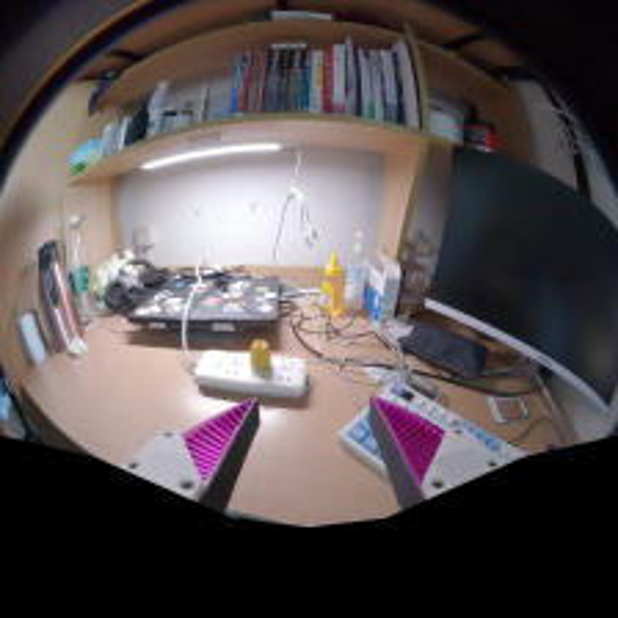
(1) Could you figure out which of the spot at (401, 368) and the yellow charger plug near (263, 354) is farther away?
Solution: Farther: the spot at (401, 368)
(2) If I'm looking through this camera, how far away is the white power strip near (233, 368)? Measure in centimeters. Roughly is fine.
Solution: Estimated at 37 cm.
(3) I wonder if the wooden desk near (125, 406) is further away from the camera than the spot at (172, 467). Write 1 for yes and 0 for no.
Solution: 1
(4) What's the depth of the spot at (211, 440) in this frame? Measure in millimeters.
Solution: 97 mm from the camera.
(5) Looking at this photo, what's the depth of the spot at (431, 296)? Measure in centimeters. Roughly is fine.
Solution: Approximately 45 cm.
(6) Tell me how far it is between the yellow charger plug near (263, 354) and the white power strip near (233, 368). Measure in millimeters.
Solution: The distance is about 61 mm.
